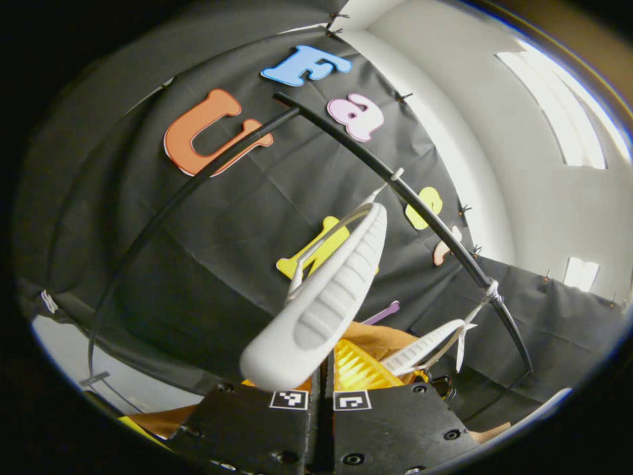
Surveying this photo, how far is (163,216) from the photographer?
0.737ft

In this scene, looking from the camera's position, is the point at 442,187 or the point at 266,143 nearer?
the point at 266,143

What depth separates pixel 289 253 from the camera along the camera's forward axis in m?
0.657

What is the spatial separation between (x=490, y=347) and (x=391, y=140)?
3.629 ft

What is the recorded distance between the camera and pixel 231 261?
0.596 m

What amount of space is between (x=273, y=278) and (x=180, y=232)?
33.2 cm

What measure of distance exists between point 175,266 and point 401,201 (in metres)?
0.828

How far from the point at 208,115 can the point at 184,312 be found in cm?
73.0

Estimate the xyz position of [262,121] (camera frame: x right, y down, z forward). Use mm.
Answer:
(-167, -399, 533)

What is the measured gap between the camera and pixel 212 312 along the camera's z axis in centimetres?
62.0

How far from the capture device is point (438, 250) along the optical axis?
0.902 m

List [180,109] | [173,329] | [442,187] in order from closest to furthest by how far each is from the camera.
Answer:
[180,109], [173,329], [442,187]

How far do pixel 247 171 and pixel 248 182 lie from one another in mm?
37

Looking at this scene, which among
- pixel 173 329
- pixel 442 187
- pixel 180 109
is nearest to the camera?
pixel 180 109

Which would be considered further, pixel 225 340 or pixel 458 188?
pixel 458 188

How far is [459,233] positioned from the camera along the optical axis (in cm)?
94.4

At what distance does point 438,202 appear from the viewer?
819 mm

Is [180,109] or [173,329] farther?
[173,329]

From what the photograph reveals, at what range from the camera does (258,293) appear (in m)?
0.652

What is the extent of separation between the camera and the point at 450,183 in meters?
0.821

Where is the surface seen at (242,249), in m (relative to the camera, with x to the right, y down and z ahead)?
(-0.219, 0.038, 0.600)

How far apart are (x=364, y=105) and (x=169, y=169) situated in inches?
26.92

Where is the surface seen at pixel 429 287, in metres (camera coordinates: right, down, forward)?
(0.556, 0.278, 0.907)
